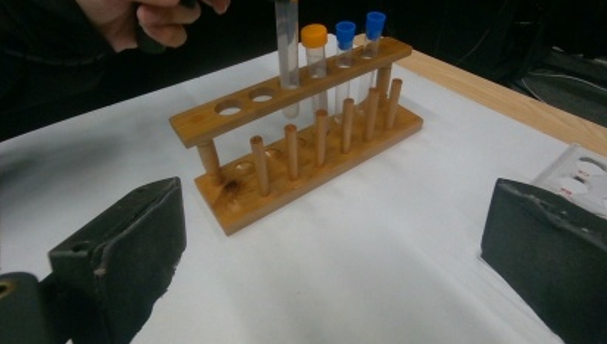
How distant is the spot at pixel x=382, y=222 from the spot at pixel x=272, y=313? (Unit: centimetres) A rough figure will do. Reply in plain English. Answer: Taking depth into account, the spot at pixel x=272, y=313 and the spot at pixel x=382, y=222 are 12 centimetres apart.
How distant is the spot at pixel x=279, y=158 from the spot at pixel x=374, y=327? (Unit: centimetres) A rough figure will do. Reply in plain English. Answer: Taking depth into account, the spot at pixel x=374, y=327 and the spot at pixel x=279, y=158 are 17 centimetres apart.
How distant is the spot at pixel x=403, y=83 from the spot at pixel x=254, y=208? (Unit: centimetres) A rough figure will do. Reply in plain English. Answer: Taking depth into account, the spot at pixel x=254, y=208 and the spot at pixel x=403, y=83 are 29 centimetres apart.
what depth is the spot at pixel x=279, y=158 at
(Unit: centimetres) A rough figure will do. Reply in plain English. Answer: The camera is separated from the spot at pixel x=279, y=158 by 31 centimetres.
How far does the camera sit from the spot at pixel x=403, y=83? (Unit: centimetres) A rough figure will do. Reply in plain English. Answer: Relative to the camera, the spot at pixel x=403, y=83 sits at a depth of 44 centimetres.
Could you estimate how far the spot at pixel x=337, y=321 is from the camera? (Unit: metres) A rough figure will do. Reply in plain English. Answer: The depth of the spot at pixel x=337, y=321 is 0.21 metres.
